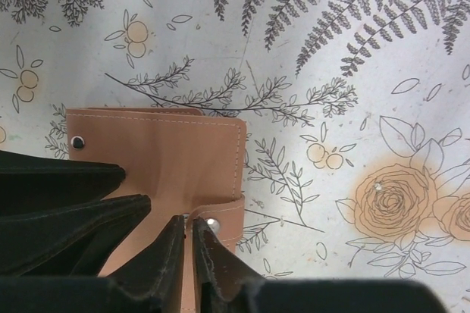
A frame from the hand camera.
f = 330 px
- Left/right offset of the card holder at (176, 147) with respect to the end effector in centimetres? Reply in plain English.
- It's 0.6 cm left.
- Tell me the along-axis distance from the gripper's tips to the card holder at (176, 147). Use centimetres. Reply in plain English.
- The card holder at (176, 147) is 3.2 cm ahead.
